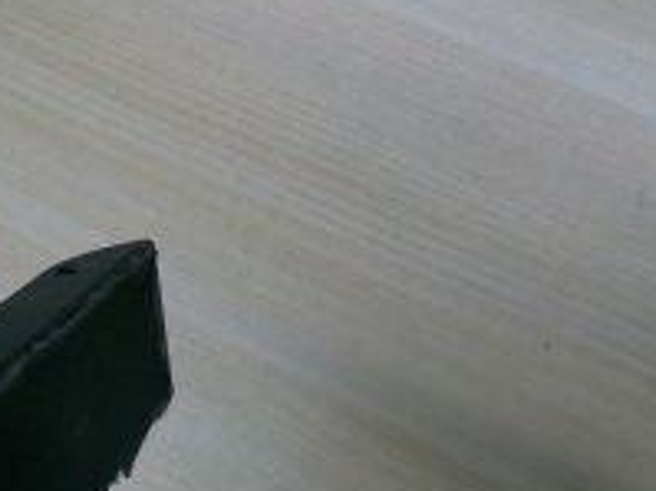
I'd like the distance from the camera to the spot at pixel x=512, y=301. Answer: 0.139 m
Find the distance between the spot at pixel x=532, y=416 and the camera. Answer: 0.133 m
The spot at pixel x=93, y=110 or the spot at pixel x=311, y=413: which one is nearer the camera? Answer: the spot at pixel x=311, y=413
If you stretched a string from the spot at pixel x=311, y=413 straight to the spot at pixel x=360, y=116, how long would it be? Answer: 0.063 m
